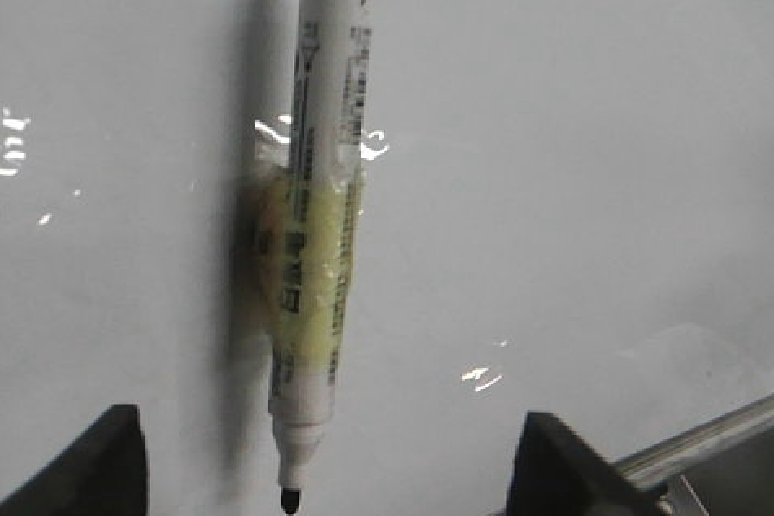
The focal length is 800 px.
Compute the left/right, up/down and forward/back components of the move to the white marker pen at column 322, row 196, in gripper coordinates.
Left: 2 mm, up: 22 mm, forward: 61 mm
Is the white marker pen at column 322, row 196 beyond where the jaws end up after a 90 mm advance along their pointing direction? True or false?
False
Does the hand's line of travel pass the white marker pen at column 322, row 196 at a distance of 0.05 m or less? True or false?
True
